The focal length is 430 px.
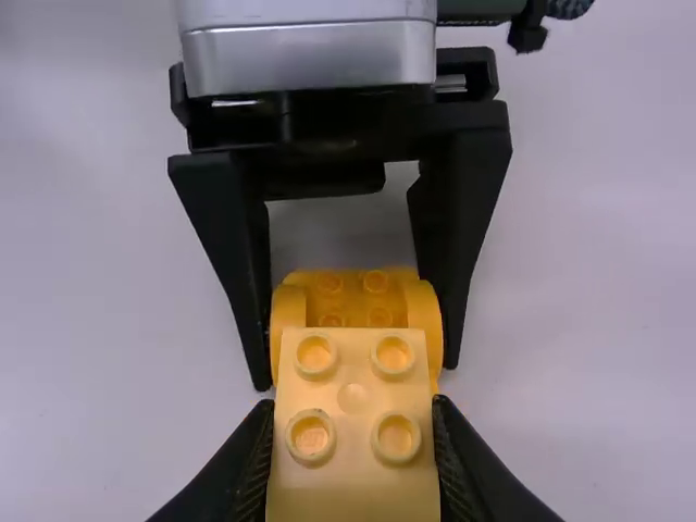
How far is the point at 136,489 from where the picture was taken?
142mm

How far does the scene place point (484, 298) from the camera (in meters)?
0.177

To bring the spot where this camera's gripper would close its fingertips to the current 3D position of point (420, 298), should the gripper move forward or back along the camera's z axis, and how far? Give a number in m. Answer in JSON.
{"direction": "forward", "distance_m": 0.044}

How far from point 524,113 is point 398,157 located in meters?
0.139

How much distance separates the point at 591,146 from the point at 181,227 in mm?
213

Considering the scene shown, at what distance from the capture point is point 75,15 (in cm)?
30.7

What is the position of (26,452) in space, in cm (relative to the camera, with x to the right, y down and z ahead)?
(-11.4, 6.6, 14.9)

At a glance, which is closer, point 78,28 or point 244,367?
point 244,367

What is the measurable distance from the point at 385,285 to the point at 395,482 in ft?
0.237

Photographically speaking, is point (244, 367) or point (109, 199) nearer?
point (244, 367)

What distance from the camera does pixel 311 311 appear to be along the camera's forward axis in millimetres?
142

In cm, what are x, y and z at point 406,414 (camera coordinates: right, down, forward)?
(1.1, 2.9, 8.2)

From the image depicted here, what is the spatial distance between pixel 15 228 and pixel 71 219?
26mm

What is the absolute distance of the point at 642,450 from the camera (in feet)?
0.475

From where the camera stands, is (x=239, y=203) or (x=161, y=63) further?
(x=161, y=63)

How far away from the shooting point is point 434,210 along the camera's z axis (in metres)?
0.143

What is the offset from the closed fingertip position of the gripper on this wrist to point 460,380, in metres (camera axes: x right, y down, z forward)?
(0.041, 0.008, 0.065)

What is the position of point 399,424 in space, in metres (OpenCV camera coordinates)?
(0.010, 0.031, 0.083)

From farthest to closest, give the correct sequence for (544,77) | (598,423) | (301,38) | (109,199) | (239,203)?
1. (544,77)
2. (109,199)
3. (598,423)
4. (239,203)
5. (301,38)

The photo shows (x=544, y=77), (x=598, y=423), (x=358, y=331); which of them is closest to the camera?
(x=358, y=331)

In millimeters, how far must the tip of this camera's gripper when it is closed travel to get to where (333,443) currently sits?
15

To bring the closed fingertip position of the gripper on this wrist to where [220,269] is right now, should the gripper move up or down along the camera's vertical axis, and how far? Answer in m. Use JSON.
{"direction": "up", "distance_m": 0.034}

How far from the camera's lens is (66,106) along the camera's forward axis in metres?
0.252

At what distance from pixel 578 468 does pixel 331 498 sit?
0.106m

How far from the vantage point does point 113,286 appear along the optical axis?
18.4 centimetres

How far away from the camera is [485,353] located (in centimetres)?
16.5

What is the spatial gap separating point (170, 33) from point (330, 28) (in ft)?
0.923
